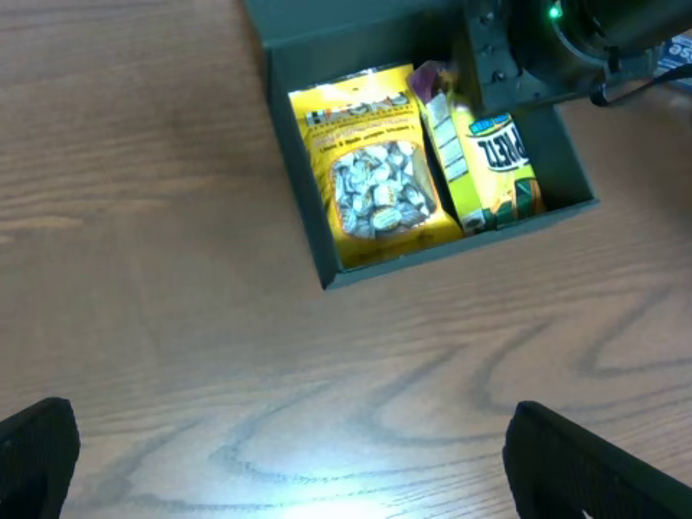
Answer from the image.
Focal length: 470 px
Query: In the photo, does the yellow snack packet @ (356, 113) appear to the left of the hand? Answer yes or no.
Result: no
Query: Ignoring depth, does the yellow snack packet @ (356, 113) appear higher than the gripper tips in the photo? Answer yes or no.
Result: yes
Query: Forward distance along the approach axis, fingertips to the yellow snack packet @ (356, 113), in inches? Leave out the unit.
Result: 13.5
